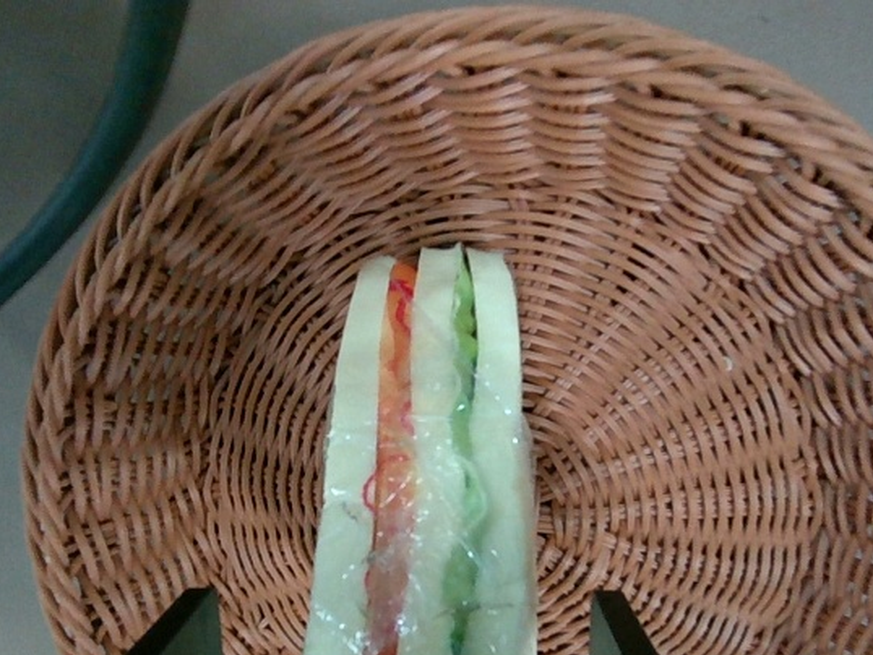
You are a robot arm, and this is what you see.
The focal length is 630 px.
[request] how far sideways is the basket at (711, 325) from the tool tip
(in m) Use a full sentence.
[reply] Measured left/right from the fingertips, the basket at (711, 325) sits 0.093 m right.
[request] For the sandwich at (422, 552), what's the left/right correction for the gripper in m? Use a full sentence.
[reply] Centering the tool tip on the sandwich at (422, 552) calls for a sideways translation of 0.004 m right.
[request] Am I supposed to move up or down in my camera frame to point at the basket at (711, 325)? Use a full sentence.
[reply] From the wrist cam's viewpoint, getting the tool on the basket at (711, 325) means going up.
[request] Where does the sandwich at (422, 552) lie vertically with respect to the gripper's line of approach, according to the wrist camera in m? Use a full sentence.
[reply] In the wrist view, the vertical jog that puts the tool tip in line with the sandwich at (422, 552) is 0.022 m up.
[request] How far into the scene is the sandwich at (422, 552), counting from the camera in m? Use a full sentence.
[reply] As far as I can tell, the sandwich at (422, 552) is 0.138 m from the camera.
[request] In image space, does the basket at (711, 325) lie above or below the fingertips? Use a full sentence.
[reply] In the frame, the basket at (711, 325) is above the fingertips.
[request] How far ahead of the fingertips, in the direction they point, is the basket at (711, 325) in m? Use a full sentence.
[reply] Looking down the gripper's axis, the fingertips are behind the basket at (711, 325) by 0.047 m.
